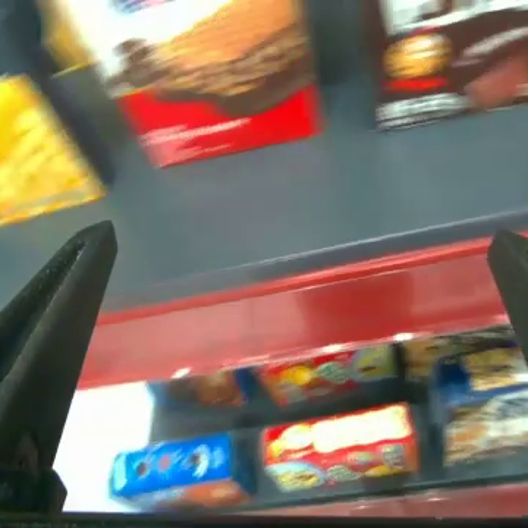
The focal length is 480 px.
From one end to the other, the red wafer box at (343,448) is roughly 164 mm.
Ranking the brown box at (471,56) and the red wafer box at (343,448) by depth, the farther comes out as the red wafer box.
